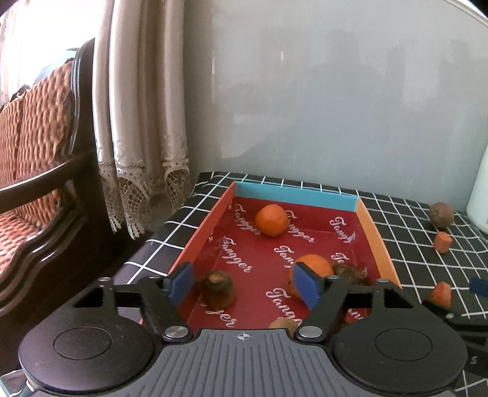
Query: Is the orange at [271, 219] skinnier than 2cm?
Result: no
Query: In this image, would the orange at [271, 219] be right or left of the kiwi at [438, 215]?
Result: left
